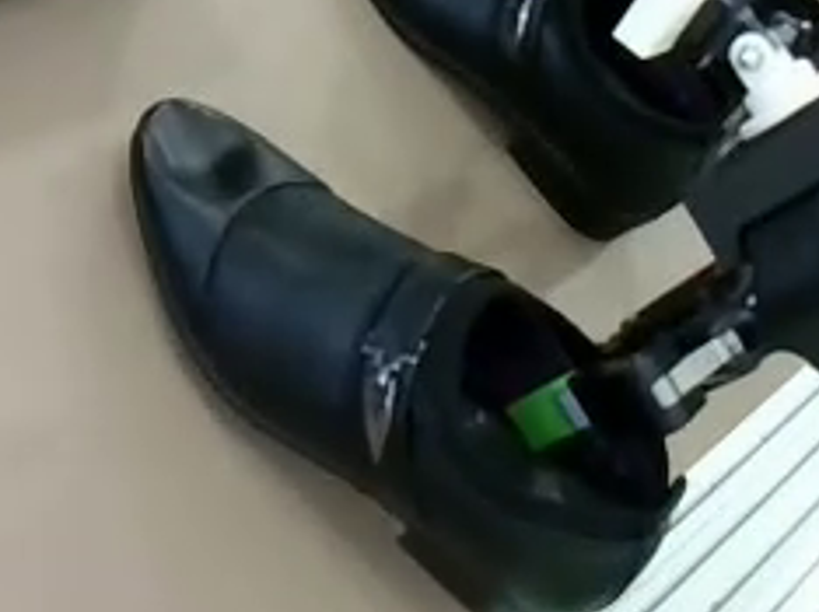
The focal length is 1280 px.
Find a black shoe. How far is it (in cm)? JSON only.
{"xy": [379, 351], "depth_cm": 46.0}
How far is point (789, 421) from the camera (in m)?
0.857
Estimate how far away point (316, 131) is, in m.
0.592
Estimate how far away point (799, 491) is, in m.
0.841
